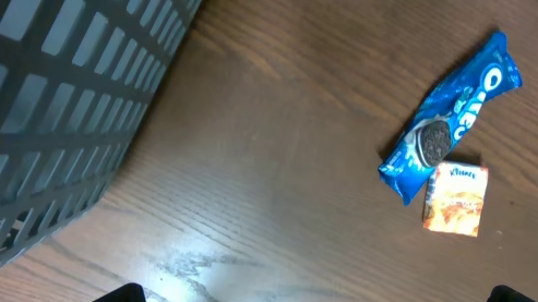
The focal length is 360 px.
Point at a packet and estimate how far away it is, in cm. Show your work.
Position in the image: (487, 76)
Endpoints: (387, 182), (508, 55)
Span in pixels = √((508 − 387)² + (182 − 55)²) = 175 px
Actual span ≈ 17.6 cm
Depth = focal length × actual span ÷ span in pixels = 360 × 17.6 ÷ 175 = 36.2 cm
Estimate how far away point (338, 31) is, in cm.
35.9
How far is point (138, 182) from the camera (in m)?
0.35
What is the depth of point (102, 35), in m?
0.18
